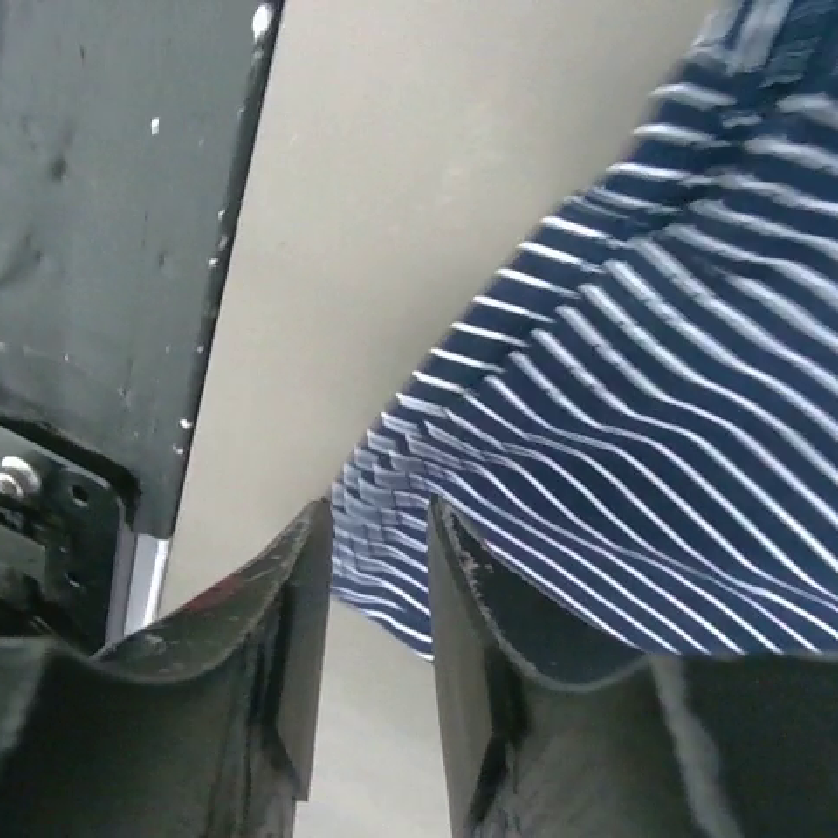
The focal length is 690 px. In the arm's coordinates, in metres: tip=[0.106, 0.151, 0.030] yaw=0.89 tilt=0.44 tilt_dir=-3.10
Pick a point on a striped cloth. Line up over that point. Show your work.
Striped cloth: pixel (685, 414)
Going straight down, the gripper lands at: (408, 459)
Error right in the picture ≈ 0.058 m
Error up in the picture ≈ 0.027 m
Picture right, in the arm's axes = (cos(yaw), sin(yaw)) = (cos(0.89), sin(0.89)) = (0.629, 0.777)
Picture up, in the arm's axes = (-sin(yaw), cos(yaw)) = (-0.777, 0.629)
Move = error right × picture right + error up × picture up = 0.058 × (0.629, 0.777) + 0.027 × (-0.777, 0.629) = (0.016, 0.062) m
New position = tip + move = (0.106, 0.151) + (0.016, 0.062) = (0.122, 0.213) m
Length of the move = √(0.016² + 0.062²) = 0.064 m
Already lined up (within 0.02 m)? 0.064 ≥ 0.02, so no
